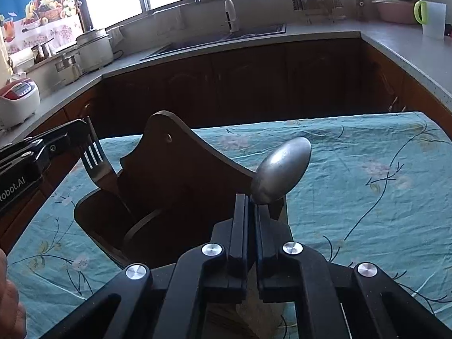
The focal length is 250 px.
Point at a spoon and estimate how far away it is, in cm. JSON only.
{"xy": [278, 174], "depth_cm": 10.2}
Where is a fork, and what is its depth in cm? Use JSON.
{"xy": [99, 169], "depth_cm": 17.1}
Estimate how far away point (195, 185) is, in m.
0.145
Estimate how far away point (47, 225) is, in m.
0.315
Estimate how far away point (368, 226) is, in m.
0.239
